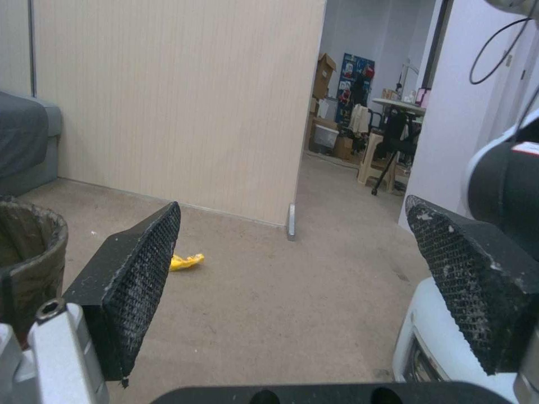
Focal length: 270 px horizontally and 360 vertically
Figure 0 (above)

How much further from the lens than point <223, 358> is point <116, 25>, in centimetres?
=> roughly 46.8 cm
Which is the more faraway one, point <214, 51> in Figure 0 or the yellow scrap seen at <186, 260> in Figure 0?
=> point <214, 51> in Figure 0
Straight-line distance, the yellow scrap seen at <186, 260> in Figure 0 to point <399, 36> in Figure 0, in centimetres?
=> roughly 599.8 cm
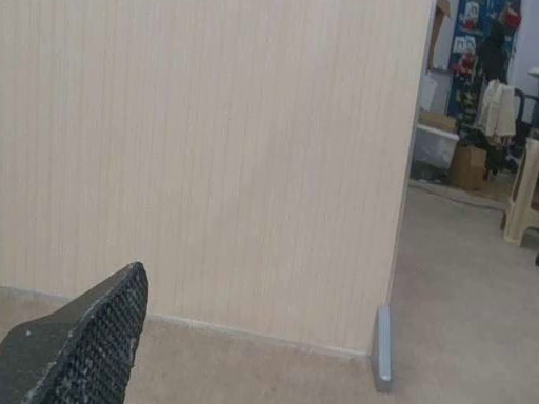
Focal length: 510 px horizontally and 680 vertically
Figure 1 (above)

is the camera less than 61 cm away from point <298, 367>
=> no
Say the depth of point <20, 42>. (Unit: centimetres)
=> roughly 113.0 cm
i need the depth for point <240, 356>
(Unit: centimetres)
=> roughly 120.3 cm
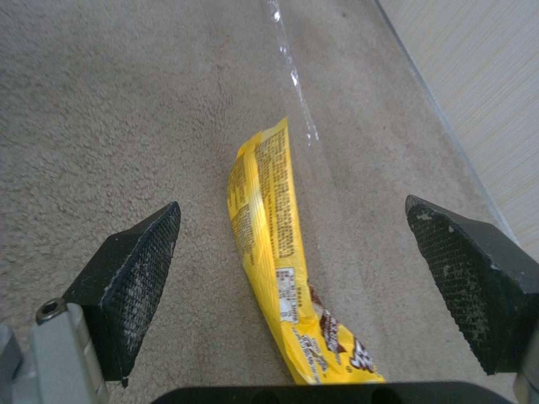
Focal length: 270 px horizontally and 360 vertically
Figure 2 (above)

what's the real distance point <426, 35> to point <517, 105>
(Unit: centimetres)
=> roughly 24.6 cm
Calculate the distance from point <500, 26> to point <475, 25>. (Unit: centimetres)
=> roughly 4.8 cm
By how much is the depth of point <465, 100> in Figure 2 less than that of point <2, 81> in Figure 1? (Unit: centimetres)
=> 59.2 cm
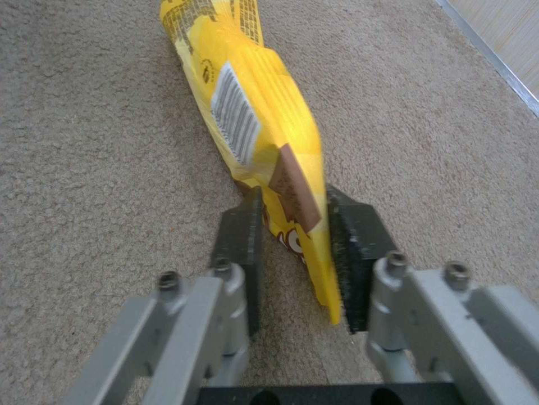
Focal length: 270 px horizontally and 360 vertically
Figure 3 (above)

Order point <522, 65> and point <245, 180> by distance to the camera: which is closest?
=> point <245, 180>
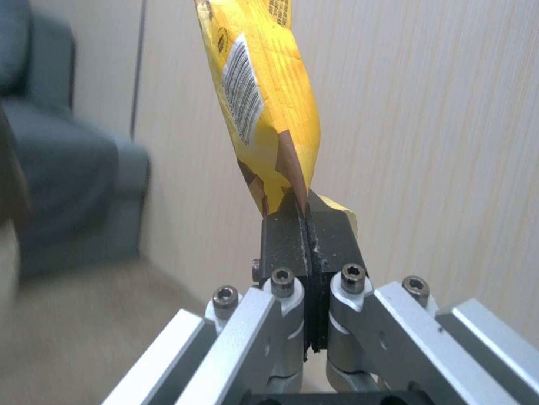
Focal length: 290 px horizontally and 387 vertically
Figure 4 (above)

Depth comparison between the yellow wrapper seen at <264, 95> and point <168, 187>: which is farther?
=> point <168, 187>
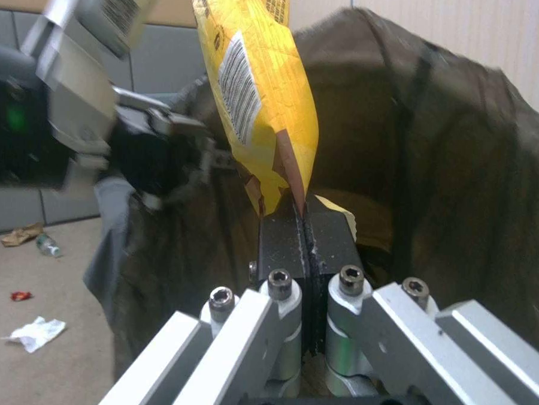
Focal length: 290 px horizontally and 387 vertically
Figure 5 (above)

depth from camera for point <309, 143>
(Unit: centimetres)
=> roughly 13.4 cm
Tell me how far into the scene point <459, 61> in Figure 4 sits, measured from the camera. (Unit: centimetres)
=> roughly 37.7 cm
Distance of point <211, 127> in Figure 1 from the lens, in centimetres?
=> roughly 113.8 cm
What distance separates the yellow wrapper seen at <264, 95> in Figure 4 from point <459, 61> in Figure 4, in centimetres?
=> roughly 37.8 cm
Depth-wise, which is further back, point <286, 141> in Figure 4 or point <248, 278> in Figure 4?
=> point <248, 278> in Figure 4
